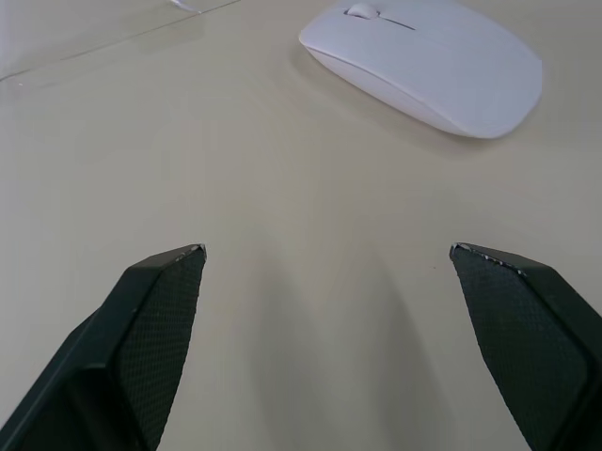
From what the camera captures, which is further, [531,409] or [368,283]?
[368,283]

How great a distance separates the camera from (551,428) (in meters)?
0.062

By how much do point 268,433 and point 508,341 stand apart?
81 mm

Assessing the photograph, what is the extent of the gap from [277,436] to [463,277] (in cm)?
7.6

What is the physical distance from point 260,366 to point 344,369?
0.029m

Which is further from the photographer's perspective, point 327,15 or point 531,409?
point 327,15

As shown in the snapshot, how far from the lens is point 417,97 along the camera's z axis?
0.538 ft

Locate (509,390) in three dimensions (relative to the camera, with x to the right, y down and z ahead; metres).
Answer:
(0.042, 0.034, 0.074)

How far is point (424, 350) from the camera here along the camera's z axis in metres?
0.122

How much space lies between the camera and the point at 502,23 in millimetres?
200

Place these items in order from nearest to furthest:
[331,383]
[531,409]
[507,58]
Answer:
[531,409] → [331,383] → [507,58]

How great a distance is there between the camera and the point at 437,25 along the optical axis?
0.613 feet

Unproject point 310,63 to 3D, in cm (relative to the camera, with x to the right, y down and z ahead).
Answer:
(0.5, -9.4, 21.5)

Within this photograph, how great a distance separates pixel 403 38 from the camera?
185 millimetres

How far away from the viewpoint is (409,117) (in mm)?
178

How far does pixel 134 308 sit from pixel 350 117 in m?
0.152

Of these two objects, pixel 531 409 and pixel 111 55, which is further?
pixel 111 55

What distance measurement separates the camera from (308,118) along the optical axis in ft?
0.634

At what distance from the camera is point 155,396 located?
0.218 ft

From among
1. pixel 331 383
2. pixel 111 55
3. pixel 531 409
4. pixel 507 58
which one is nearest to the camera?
pixel 531 409

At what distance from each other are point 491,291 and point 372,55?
0.144 metres

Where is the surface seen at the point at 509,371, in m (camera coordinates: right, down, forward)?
(0.042, 0.030, 0.074)

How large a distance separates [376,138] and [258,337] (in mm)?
106
